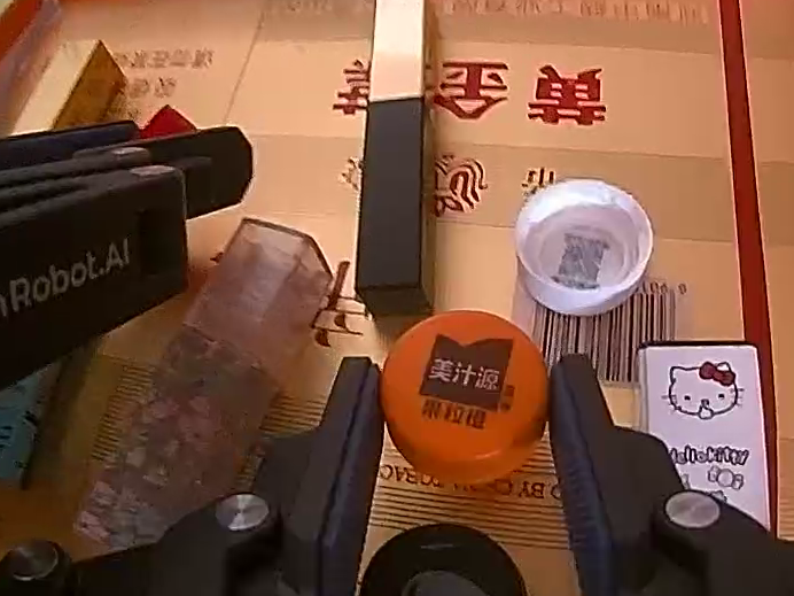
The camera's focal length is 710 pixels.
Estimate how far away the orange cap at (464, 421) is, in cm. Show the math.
Physical span ≈ 3.1 cm
Edge pixels: (464, 310), (464, 488)
Apparent span = 488 - 310 = 178 px
Distance = focal length * physical span / apparent span = 710 * 3.1 / 178 = 12.4 cm
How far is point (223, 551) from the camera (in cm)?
6.8
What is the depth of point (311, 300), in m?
0.15
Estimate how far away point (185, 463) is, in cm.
11.9
